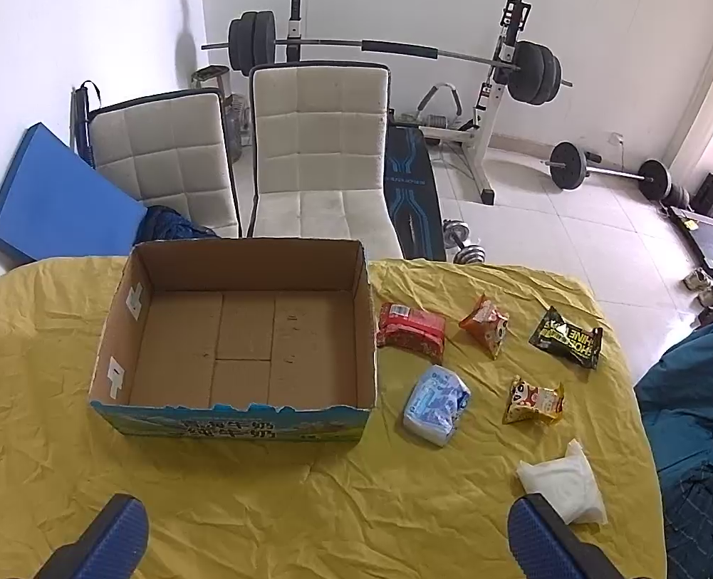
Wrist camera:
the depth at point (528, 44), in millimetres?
roughly 1663 millimetres
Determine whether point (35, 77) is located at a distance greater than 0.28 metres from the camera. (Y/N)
Y
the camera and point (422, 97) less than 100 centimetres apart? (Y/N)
N
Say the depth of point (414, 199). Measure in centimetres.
roughly 177.1 centimetres
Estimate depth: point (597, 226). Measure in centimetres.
roughly 212.0 centimetres
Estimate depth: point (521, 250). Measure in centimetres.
roughly 187.6 centimetres
